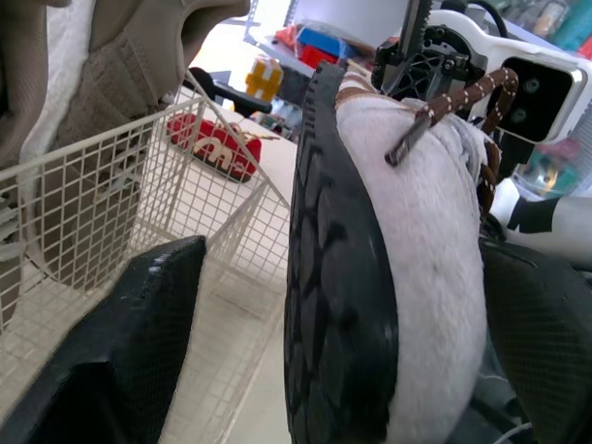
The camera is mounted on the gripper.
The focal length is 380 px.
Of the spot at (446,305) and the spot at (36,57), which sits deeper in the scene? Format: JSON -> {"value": "spot at (36,57)"}
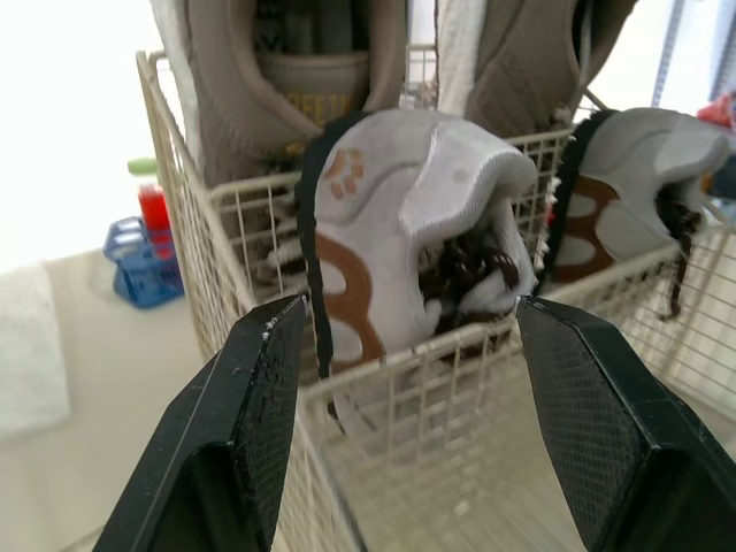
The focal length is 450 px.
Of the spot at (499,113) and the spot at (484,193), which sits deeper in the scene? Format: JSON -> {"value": "spot at (499,113)"}
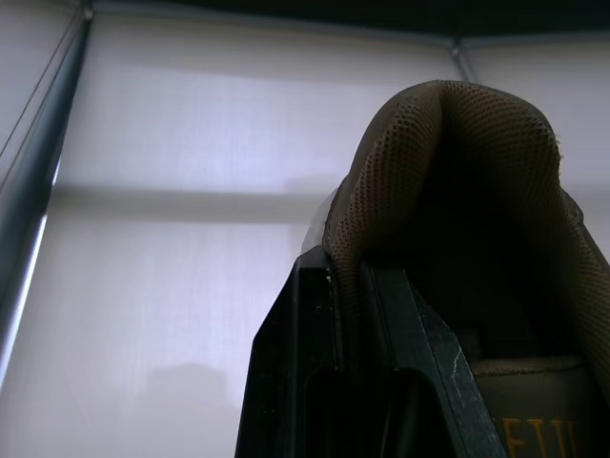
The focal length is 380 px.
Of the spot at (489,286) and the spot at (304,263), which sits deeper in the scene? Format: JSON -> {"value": "spot at (489,286)"}
